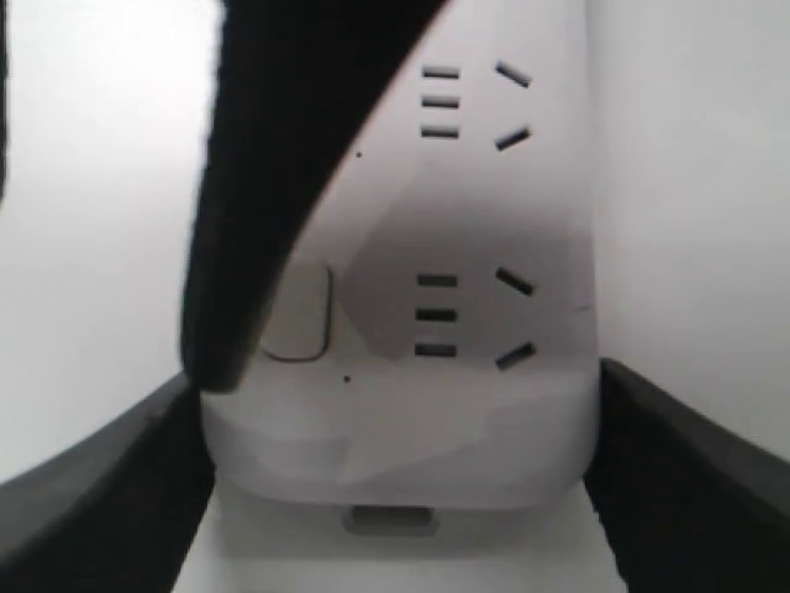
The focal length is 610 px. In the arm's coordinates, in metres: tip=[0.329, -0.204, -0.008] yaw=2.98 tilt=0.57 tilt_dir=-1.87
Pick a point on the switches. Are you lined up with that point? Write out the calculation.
Switches: at (298, 314)
Going straight down, the gripper lands at: (400, 431)
Offset right in the image ~ -0.019 m
Offset up in the image ~ 0.020 m
Image right, in the arm's axes = (cos(yaw), sin(yaw)) = (cos(2.98), sin(2.98)) = (-0.987, 0.161)
Image up, in the arm's axes = (-sin(yaw), cos(yaw)) = (-0.161, -0.987)
Move = offset right * image right + offset up * image up = -0.019 * (-0.987, 0.161) + 0.020 * (-0.161, -0.987) = (0.016, -0.023) m
New position = tip + move = (0.329, -0.204) + (0.016, -0.023) = (0.345, -0.227) m
Distance to move = sqrt(0.016**2 + (-0.023)**2) = 0.028 m
Lined up (within 0.02 m)? 0.028 >= 0.02, so no
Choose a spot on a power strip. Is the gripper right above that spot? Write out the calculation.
Power strip: at (494, 247)
Going straight down, the gripper lands at: (400, 431)
Offset right in the image ~ 0.015 m
Offset up in the image ~ 0.033 m
Image right, in the arm's axes = (cos(yaw), sin(yaw)) = (cos(2.98), sin(2.98)) = (-0.987, 0.161)
Image up, in the arm's axes = (-sin(yaw), cos(yaw)) = (-0.161, -0.987)
Move = offset right * image right + offset up * image up = 0.015 * (-0.987, 0.161) + 0.033 * (-0.161, -0.987) = (-0.020, -0.030) m
New position = tip + move = (0.329, -0.204) + (-0.020, -0.030) = (0.309, -0.234) m
Distance to move = sqrt((-0.020)**2 + (-0.030)**2) = 0.036 m
Lined up (within 0.02 m)? 0.036 >= 0.02, so no
